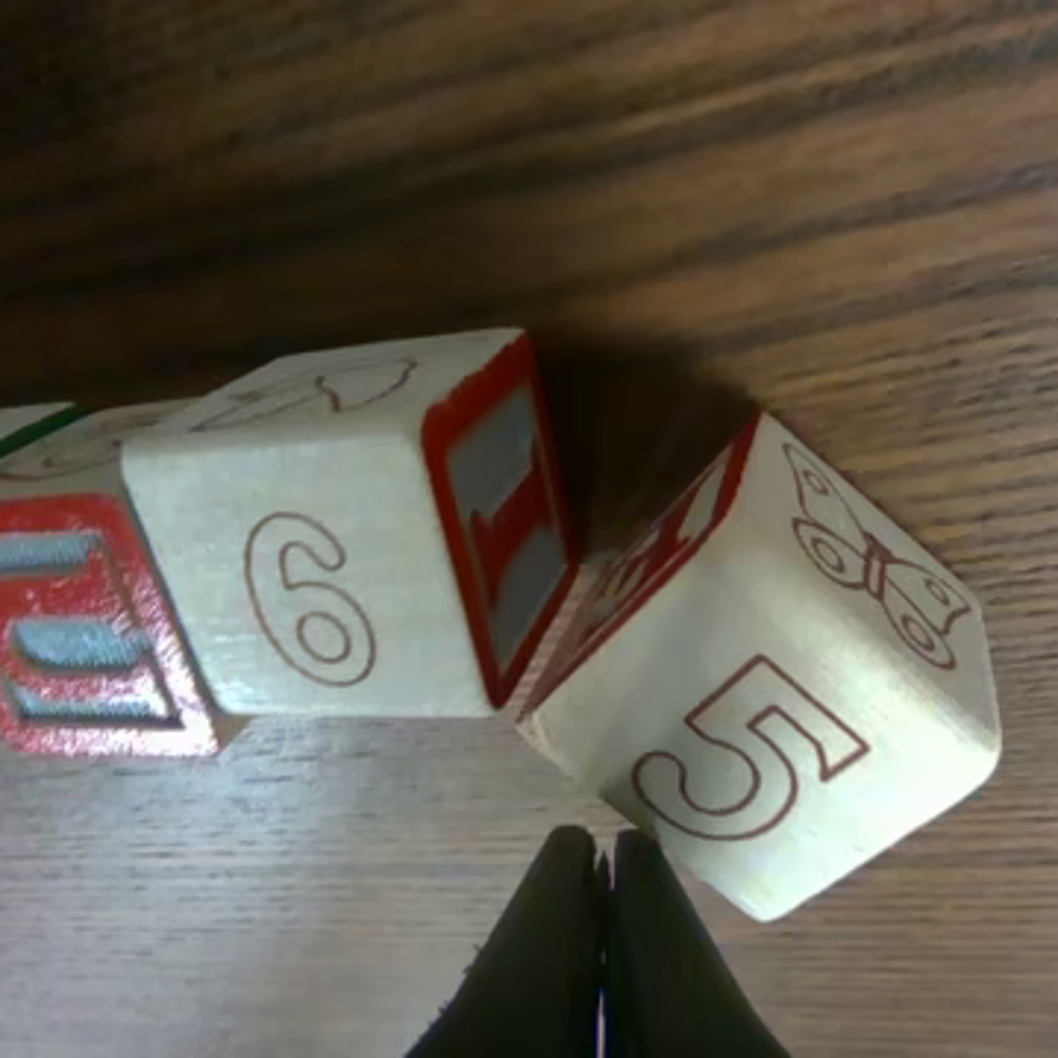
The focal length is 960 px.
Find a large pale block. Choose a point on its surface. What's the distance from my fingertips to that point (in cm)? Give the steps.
Where the fingertips would meet: at (595, 876), depth ≈ 9.5 cm
Large pale block: at (765, 700), depth ≈ 8.1 cm
Forward = object depth − fingertip depth = 8.1 − 9.5 = -1.4 cm
Right of the fingertips ≈ 1.5 cm
Down from the fingertips ≈ -2.0 cm
Distance = √(forward² + right² + down²) = √((-1.4)² + 1.5² + (-2.0)²) = 2.9 cm
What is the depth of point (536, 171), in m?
0.093
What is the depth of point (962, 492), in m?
0.096
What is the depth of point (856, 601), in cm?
8.1
